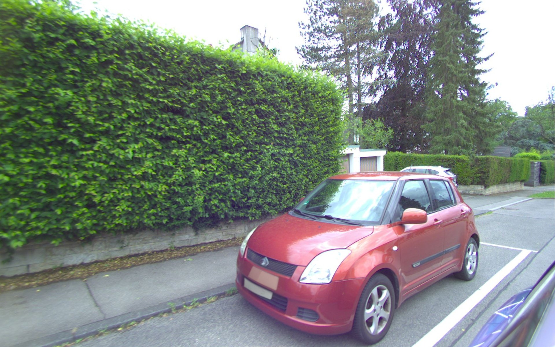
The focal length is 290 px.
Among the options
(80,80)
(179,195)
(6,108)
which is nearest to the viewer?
(6,108)

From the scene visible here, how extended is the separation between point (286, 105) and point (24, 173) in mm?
4362

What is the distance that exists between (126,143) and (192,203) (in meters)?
1.29

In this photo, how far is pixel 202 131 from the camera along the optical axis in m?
4.76

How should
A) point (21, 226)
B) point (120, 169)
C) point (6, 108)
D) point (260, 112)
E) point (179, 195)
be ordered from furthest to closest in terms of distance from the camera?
point (260, 112)
point (179, 195)
point (120, 169)
point (21, 226)
point (6, 108)

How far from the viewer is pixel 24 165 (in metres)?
3.32

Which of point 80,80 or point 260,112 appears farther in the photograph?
point 260,112

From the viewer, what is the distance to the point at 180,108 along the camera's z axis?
464 centimetres

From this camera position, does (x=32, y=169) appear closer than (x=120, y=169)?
Yes

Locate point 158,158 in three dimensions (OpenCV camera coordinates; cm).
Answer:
(-178, -18, 443)

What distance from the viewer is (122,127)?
13.2 ft

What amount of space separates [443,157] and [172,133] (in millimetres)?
17937

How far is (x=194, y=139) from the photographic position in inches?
187

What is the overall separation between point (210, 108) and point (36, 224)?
9.10 ft

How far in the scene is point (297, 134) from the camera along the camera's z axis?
20.1 ft

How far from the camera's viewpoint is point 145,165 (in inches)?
165

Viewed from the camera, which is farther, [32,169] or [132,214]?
[132,214]

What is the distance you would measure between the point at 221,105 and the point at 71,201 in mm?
2569

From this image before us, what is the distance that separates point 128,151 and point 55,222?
1205 millimetres

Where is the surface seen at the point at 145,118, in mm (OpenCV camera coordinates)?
(-1880, -733, 4205)

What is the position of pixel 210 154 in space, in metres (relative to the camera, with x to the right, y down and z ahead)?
(-1.09, -0.26, 4.93)

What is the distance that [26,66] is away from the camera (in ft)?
10.8

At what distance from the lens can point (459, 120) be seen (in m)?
18.1
